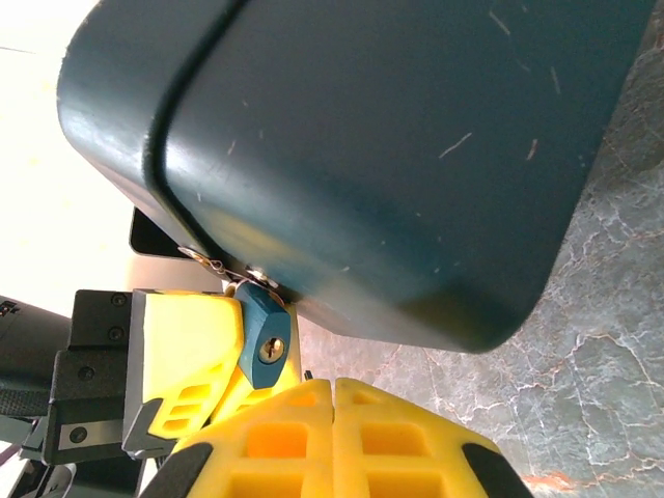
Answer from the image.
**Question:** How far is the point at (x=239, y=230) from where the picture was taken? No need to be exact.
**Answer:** 0.07 metres.

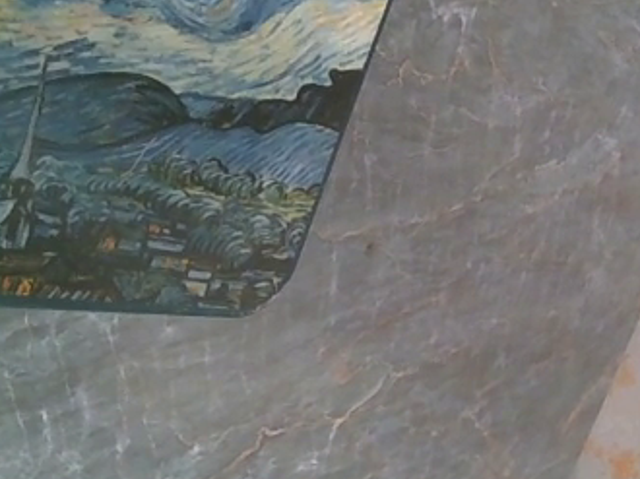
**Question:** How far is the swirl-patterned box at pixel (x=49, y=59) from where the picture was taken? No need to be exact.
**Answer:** 0.13 metres.

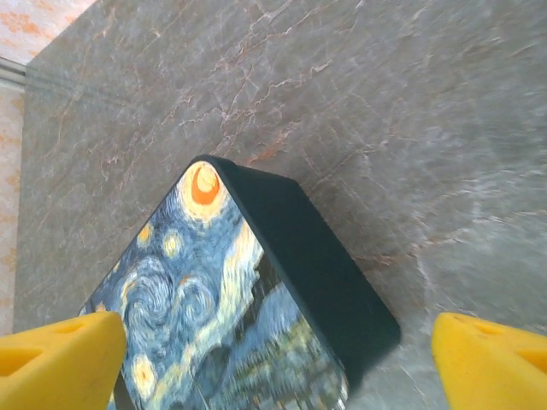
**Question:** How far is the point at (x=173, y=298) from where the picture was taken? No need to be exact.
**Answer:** 0.17 metres.

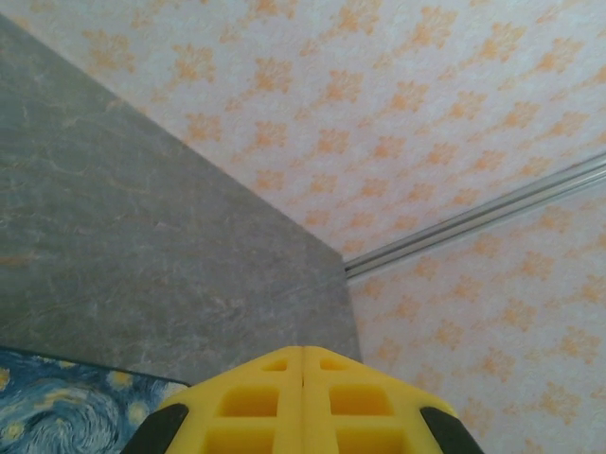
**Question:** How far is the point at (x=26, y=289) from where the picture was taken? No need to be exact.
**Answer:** 0.28 metres.

